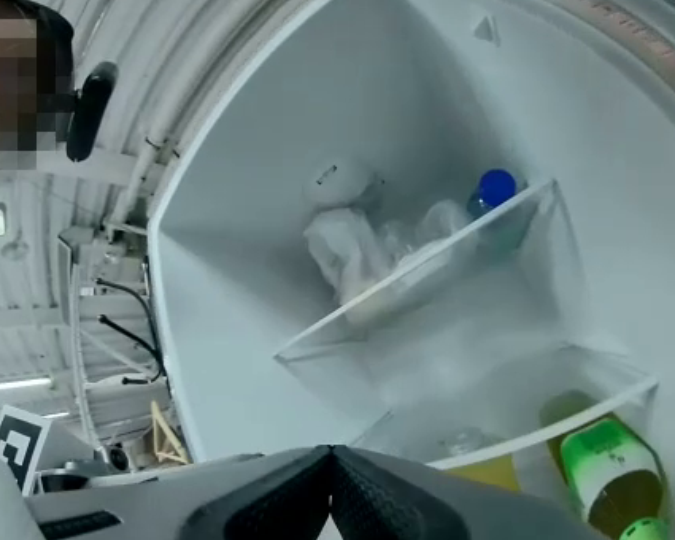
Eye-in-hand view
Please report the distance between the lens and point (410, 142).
Around 15.1 inches.

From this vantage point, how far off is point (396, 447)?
Around 17.0 inches.

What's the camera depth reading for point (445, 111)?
Around 12.7 inches.

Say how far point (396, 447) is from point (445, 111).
Around 25.0 inches.

